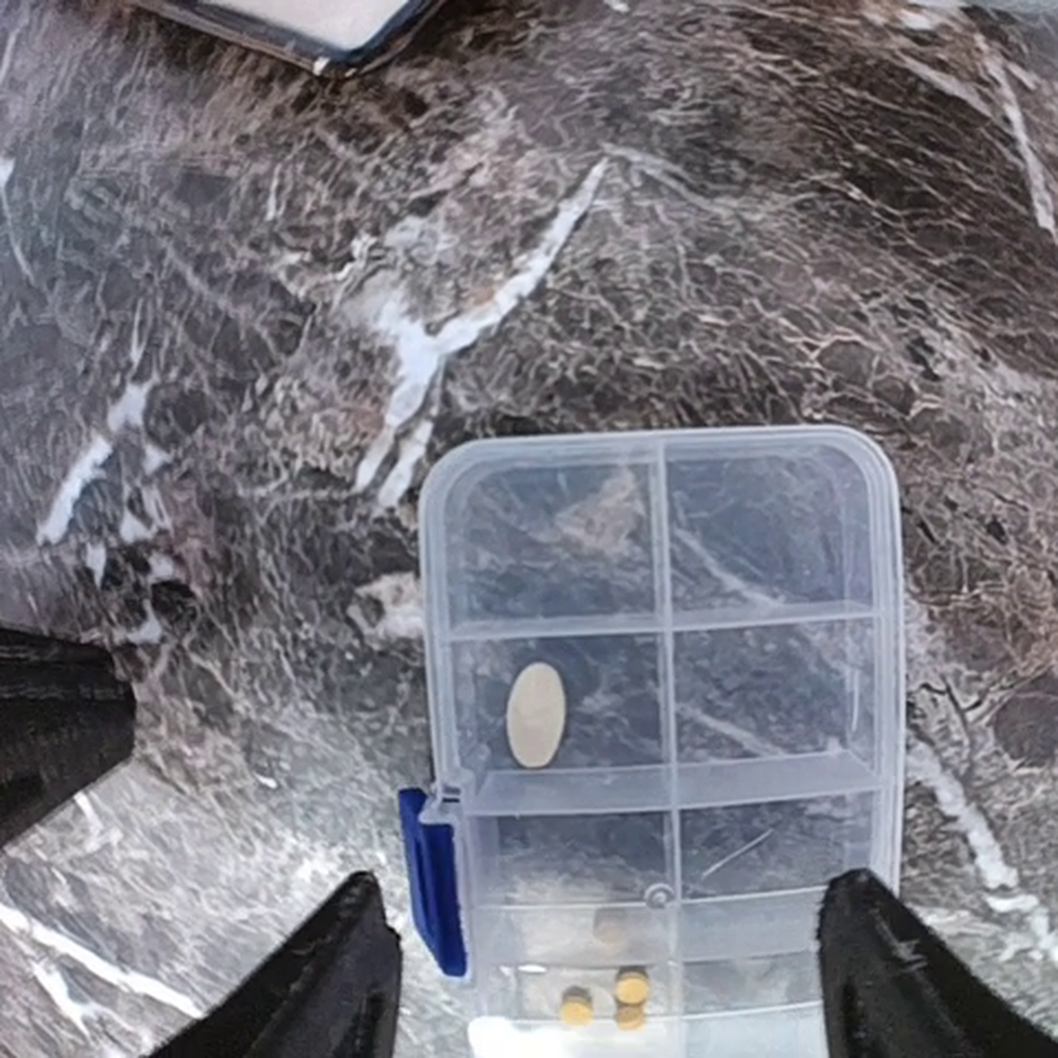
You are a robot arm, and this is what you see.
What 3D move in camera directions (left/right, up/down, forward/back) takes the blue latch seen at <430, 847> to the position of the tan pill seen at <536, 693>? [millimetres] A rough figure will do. 13 millimetres to the right, then 18 millimetres up, then 21 millimetres forward
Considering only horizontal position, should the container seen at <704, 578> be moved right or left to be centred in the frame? left
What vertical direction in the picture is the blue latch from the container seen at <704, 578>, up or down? down
